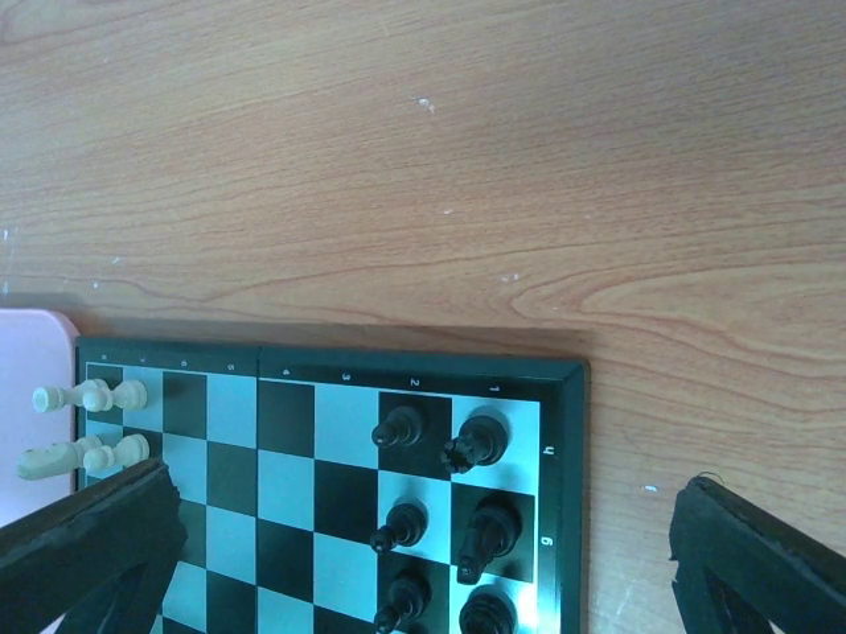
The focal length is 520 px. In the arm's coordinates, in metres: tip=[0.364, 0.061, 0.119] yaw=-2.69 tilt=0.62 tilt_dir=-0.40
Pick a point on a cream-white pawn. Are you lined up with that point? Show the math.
Cream-white pawn: pixel (134, 449)
Going straight down, the gripper lands at: (545, 416)
Gap right in the image ~ -0.208 m
Gap up in the image ~ -0.036 m
Image right, in the arm's axes = (cos(yaw), sin(yaw)) = (cos(-2.69), sin(-2.69)) = (-0.900, -0.436)
Image up, in the arm's axes = (-sin(yaw), cos(yaw)) = (0.436, -0.900)
Move = gap right * image right + gap up * image up = -0.208 * (-0.900, -0.436) + (-0.036) * (0.436, -0.900) = (0.172, 0.123) m
Target = tip + move = (0.364, 0.061) + (0.172, 0.123) = (0.536, 0.184) m
Length of the move = sqrt(0.172**2 + 0.123**2) = 0.211 m
Lined up (within 0.02 m)? 0.211 >= 0.02, so no
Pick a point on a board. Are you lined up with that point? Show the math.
Board: pixel (259, 429)
Going straight down, the gripper lands at: (545, 416)
Gap right in the image ~ -0.130 m
Gap up in the image ~ -0.018 m
Image right, in the arm's axes = (cos(yaw), sin(yaw)) = (cos(-2.69), sin(-2.69)) = (-0.900, -0.436)
Image up, in the arm's axes = (-sin(yaw), cos(yaw)) = (0.436, -0.900)
Move = gap right * image right + gap up * image up = -0.130 * (-0.900, -0.436) + (-0.018) * (0.436, -0.900) = (0.109, 0.073) m
Target = tip + move = (0.364, 0.061) + (0.109, 0.073) = (0.473, 0.134) m
Length of the move = sqrt(0.109**2 + 0.073**2) = 0.131 m
Lined up (within 0.02 m)? 0.131 >= 0.02, so no
